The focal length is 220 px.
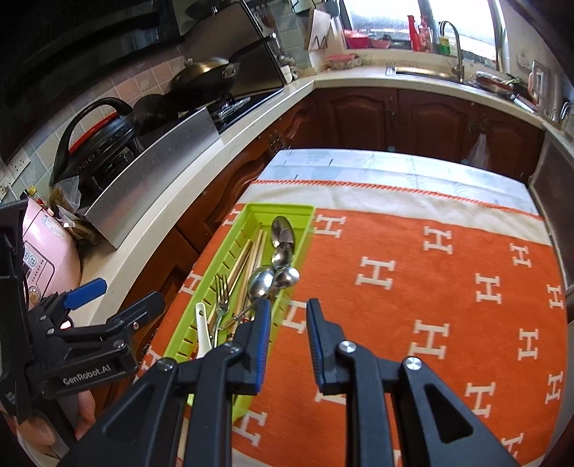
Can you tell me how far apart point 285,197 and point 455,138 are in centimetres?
83.6

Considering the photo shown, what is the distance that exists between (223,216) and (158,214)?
0.19 metres

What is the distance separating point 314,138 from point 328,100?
195 mm

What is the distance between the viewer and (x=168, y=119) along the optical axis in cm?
72.1

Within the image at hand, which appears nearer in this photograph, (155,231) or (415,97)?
(155,231)

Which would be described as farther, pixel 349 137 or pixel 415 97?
pixel 349 137

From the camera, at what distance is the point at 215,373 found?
0.209ft

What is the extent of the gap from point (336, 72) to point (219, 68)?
637 mm

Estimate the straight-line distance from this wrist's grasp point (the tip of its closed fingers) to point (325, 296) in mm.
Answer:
151

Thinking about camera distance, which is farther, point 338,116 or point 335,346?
point 338,116

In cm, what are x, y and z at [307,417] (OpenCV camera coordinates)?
(2.1, 18.2, 18.4)

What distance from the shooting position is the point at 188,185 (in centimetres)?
36.2

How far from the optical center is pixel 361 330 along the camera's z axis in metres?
0.23

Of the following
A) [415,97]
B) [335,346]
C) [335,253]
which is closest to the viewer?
[335,346]

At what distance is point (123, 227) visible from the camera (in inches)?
12.02

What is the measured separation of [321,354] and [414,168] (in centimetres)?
44.8

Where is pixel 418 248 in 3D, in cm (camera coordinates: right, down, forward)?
(18.5, 0.2, 27.3)

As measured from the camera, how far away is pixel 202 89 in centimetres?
51.9

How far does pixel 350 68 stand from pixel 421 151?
589 millimetres

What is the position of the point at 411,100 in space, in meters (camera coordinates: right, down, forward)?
(0.491, -0.584, 0.624)

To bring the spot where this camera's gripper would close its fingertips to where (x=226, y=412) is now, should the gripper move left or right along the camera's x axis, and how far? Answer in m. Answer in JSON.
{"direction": "left", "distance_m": 0.020}

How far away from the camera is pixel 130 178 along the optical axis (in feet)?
0.98

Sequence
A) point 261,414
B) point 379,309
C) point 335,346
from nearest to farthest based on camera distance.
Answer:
point 335,346
point 261,414
point 379,309

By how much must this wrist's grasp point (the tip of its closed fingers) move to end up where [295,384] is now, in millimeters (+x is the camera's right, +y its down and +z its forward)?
(8, 116, 82)

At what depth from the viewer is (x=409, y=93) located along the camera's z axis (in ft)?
1.98

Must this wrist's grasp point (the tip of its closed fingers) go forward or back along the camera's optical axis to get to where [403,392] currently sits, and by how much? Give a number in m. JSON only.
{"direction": "back", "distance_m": 0.072}

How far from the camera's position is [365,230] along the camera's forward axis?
316mm
